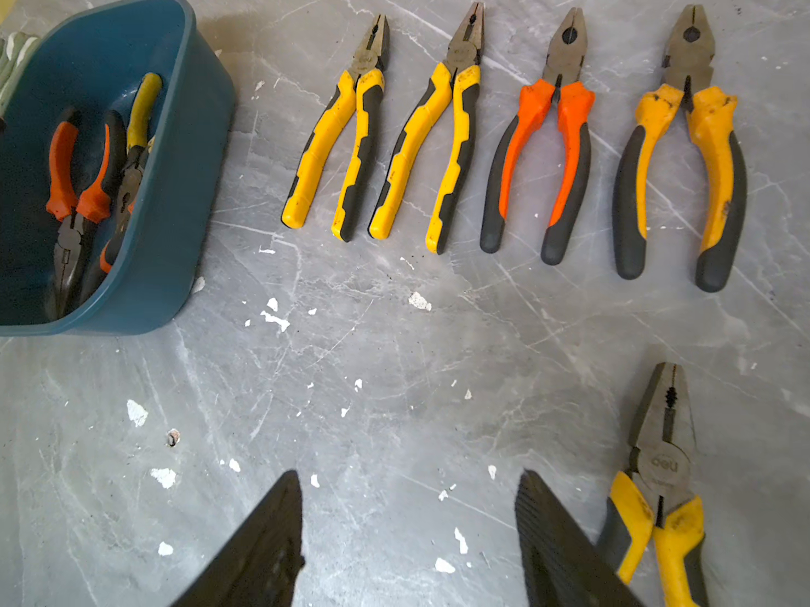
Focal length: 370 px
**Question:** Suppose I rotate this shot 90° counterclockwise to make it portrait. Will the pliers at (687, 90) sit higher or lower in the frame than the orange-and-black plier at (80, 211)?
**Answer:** Higher

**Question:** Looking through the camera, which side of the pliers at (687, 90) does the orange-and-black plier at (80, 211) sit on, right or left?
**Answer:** Left

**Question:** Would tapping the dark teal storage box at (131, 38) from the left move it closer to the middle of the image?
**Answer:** Yes

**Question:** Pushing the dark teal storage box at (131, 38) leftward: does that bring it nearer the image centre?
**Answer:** No

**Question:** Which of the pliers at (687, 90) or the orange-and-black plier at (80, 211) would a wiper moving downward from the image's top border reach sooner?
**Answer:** The pliers

